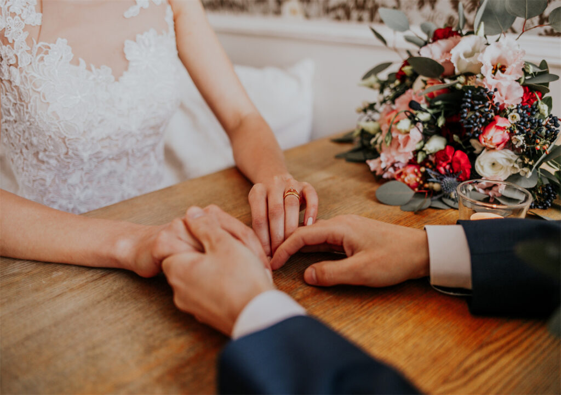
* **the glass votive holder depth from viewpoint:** 25.3 inches.
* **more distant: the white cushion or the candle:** The white cushion.
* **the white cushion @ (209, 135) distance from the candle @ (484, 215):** 27.9 inches.
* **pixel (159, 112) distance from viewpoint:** 36.3 inches.
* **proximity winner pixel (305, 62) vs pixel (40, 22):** Pixel (40, 22).
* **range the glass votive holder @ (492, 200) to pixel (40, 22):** 26.9 inches.
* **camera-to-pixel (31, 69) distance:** 30.8 inches.
